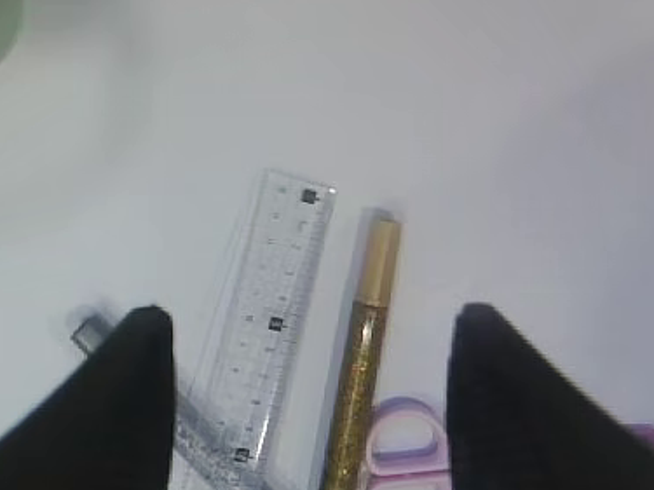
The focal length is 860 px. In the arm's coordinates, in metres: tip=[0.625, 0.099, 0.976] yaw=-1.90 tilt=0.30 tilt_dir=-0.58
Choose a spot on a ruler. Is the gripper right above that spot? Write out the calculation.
Ruler: pixel (239, 386)
Going straight down, the gripper lands at: (266, 178)
Gap right in the picture ≈ -0.010 m
Gap up in the picture ≈ -0.081 m
Picture right, in the arm's axes = (cos(yaw), sin(yaw)) = (cos(-1.90), sin(-1.90)) = (-0.323, -0.946)
Picture up, in the arm's axes = (-sin(yaw), cos(yaw)) = (0.946, -0.323)
Move = gap right × picture right + gap up × picture up = -0.010 × (-0.323, -0.946) + (-0.081) × (0.946, -0.323) = (-0.073, 0.036) m
Goal = tip + move = (0.625, 0.099) + (-0.073, 0.036) = (0.552, 0.135) m
Length of the move = √((-0.073)² + 0.036²) = 0.081 m
Lined up (within 0.02 m)? 0.081 ≥ 0.02, so no
